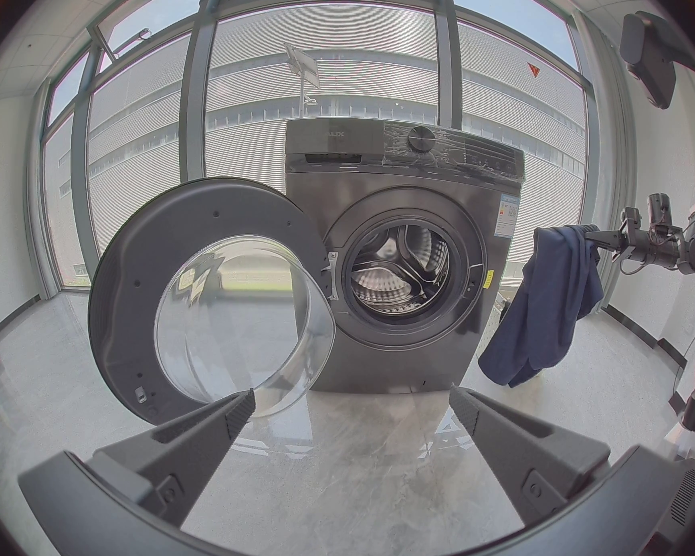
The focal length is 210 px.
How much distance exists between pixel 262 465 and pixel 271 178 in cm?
132.2

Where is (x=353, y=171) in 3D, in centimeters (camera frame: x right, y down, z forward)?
(1.2, -23.0, 42.3)

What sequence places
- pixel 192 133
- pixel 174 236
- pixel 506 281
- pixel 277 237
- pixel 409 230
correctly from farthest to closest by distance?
pixel 506 281
pixel 192 133
pixel 409 230
pixel 277 237
pixel 174 236

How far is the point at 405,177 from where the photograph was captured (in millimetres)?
423

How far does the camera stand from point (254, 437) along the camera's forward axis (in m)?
0.514

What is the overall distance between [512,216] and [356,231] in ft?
1.344

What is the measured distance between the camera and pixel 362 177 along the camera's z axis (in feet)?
1.401

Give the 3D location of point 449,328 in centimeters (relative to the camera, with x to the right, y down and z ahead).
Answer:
(30.4, 15.0, 57.4)

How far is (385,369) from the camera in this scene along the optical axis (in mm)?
636

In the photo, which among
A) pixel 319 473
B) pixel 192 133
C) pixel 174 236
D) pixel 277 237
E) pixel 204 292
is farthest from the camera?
pixel 192 133

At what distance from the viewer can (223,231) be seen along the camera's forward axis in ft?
0.830

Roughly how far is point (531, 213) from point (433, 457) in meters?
1.674

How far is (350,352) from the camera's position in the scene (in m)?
0.610

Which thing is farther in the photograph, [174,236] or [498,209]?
[498,209]

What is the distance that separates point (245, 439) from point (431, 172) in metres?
0.896

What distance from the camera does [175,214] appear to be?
0.638 ft

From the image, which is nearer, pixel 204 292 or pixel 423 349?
pixel 204 292

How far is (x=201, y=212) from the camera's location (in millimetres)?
221

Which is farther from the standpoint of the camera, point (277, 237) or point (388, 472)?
point (388, 472)

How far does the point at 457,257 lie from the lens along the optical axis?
49.4 cm

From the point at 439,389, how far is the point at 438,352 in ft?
0.669

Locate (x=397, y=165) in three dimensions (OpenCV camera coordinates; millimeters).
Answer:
(107, -243, 413)

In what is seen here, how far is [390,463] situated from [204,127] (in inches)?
72.65
